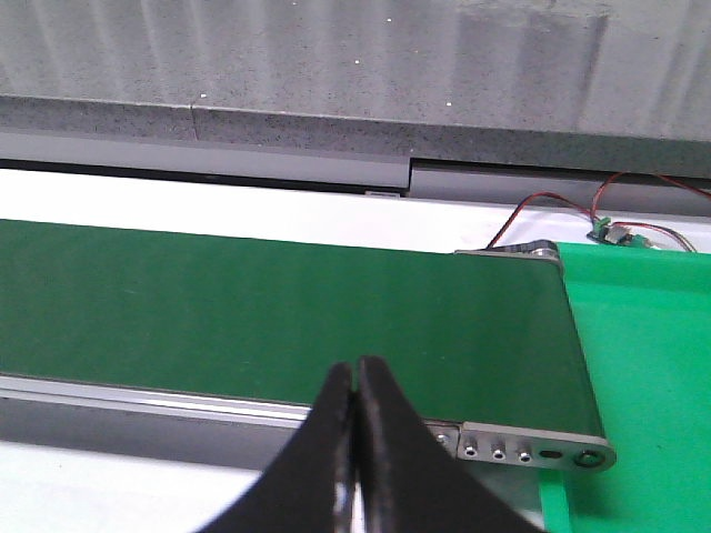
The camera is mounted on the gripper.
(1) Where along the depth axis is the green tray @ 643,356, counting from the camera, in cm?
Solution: 42 centimeters or so.
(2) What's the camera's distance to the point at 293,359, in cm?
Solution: 34 centimeters, roughly.
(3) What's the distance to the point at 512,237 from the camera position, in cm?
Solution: I'd say 55 centimeters.
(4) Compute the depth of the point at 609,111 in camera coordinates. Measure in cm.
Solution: Roughly 57 centimeters from the viewpoint.
